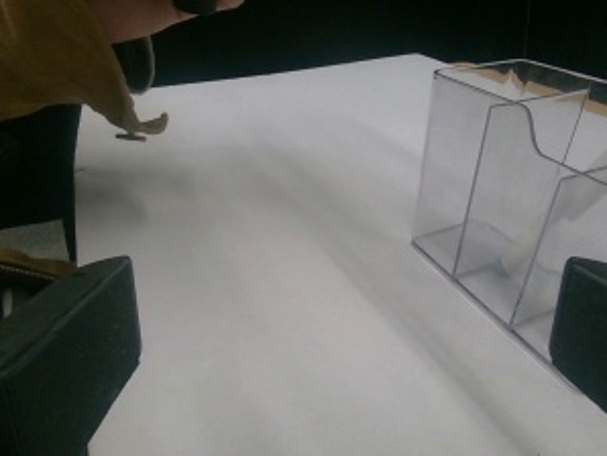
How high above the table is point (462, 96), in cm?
9.7
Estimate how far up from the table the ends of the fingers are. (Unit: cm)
8.4
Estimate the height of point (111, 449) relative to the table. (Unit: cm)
0.0
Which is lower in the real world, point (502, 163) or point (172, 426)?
point (172, 426)
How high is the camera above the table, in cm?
15.5
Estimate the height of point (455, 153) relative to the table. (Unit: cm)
7.0
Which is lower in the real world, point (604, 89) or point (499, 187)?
point (499, 187)
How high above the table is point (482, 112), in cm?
9.4
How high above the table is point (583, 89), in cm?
9.7
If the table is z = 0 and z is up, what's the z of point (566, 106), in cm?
9.0
